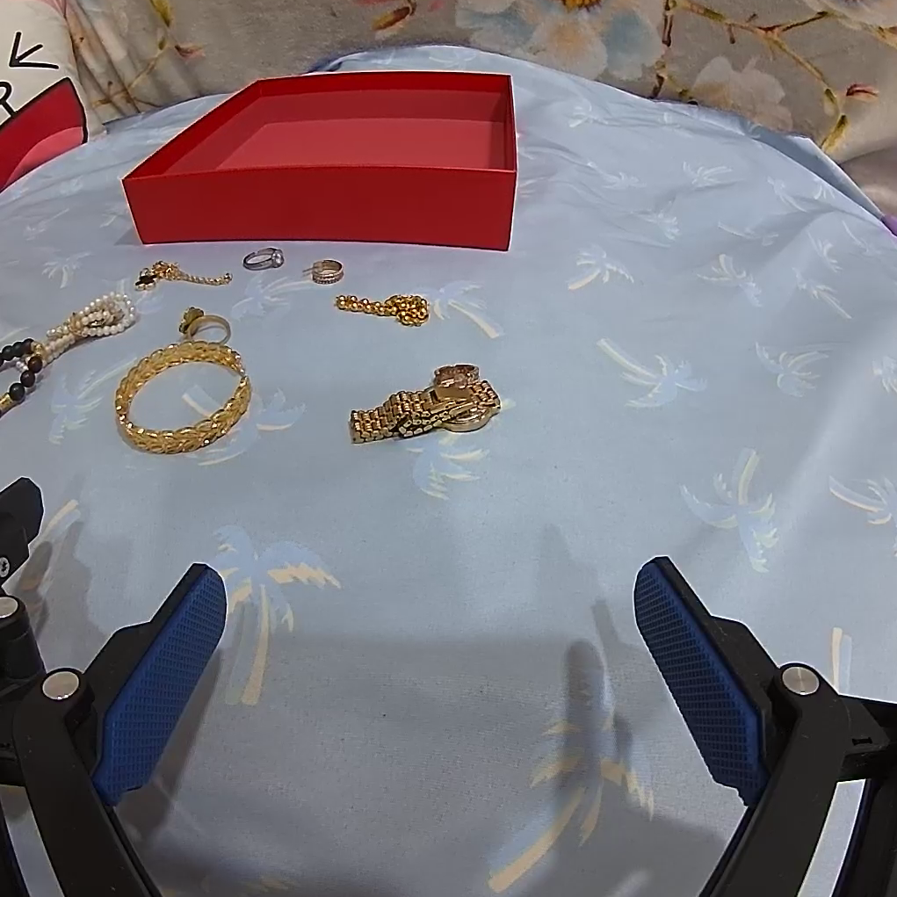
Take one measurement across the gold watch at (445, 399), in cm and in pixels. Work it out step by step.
True span ≈ 4.4 cm
Endpoints: (376, 407), (497, 394)
Span in pixels = √((497 - 376)² + (407 - 394)²) = 122 px
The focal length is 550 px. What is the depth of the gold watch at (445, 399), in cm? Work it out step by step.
Distance from the camera = focal length · true span / span in pixels = 550 · 4.4 / 122 = 19.8 cm
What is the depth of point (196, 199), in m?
0.28
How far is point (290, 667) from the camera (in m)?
0.13
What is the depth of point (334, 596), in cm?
14.5
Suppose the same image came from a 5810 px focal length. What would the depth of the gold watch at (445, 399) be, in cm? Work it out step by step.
Distance from the camera = focal length · true span / span in pixels = 5810 · 4.4 / 122 = 209.5 cm
